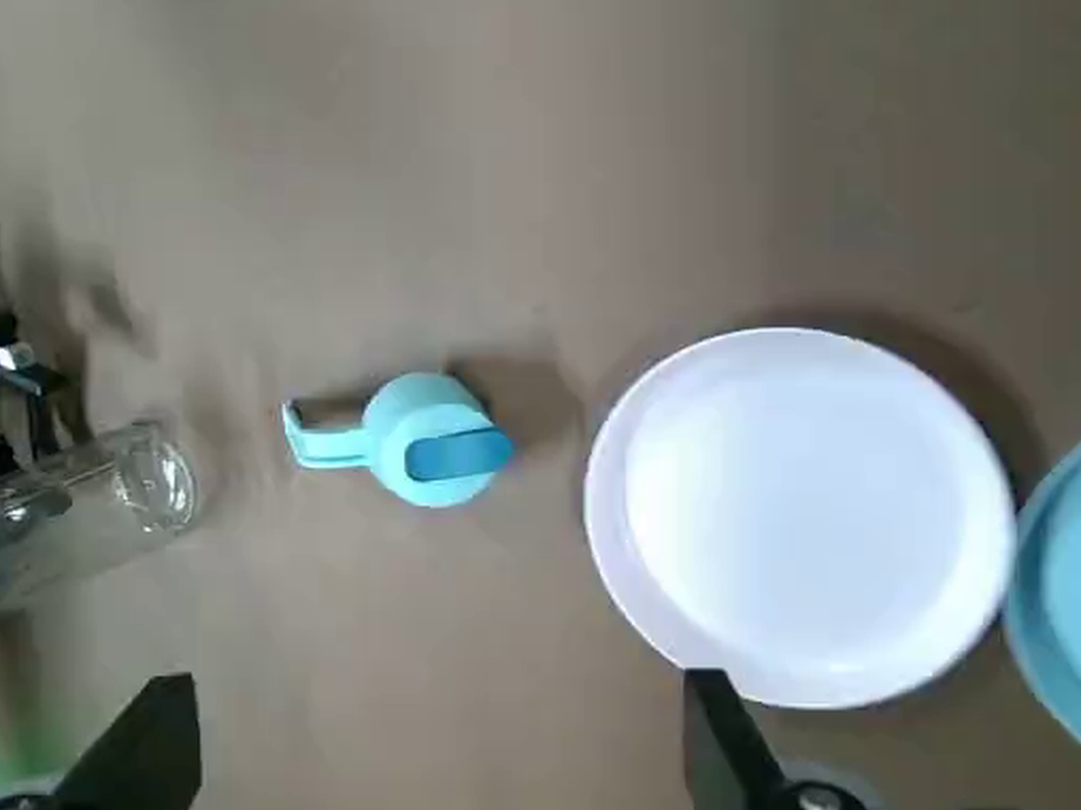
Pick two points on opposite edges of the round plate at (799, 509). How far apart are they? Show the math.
Real size ≈ 18.5 cm
Edges: (605, 425), (996, 608)
Size in pixels = √((996 - 605)² + (608 - 425)²) = 432 px
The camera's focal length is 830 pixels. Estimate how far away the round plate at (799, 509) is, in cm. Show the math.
Distance from the camera = focal length · real size / size in pixels = 830 · 18.5 / 432 = 35.5 cm
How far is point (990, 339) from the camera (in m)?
0.340
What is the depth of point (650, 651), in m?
0.437
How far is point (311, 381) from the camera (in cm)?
48.9
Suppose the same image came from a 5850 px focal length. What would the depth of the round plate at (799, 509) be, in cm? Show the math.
Distance from the camera = focal length · real size / size in pixels = 5850 · 18.5 / 432 = 250.5 cm
